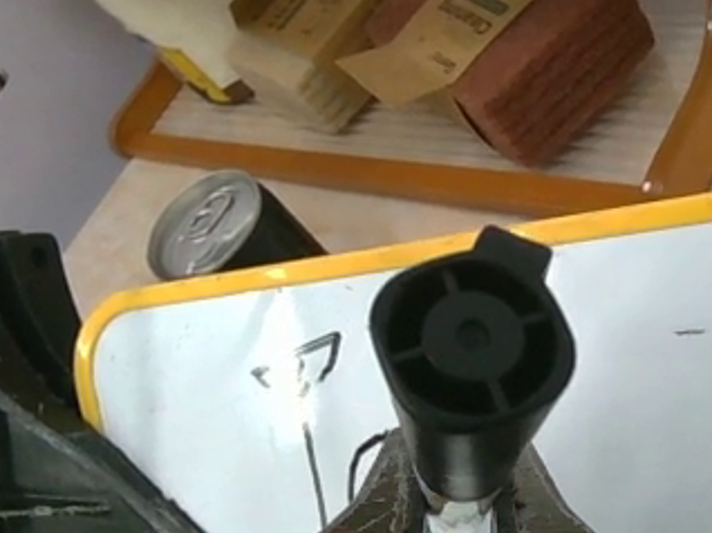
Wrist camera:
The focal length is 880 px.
Input: Verify: the spot at (267, 229) has smaller depth from the camera than the black-capped marker at (473, 346). (yes/no)
Output: no
Input: From the camera, how far is the spot at (146, 97)?
Output: approx. 74.3 cm
Input: What is the depth value of the spot at (292, 471)?
Output: approx. 22.9 cm
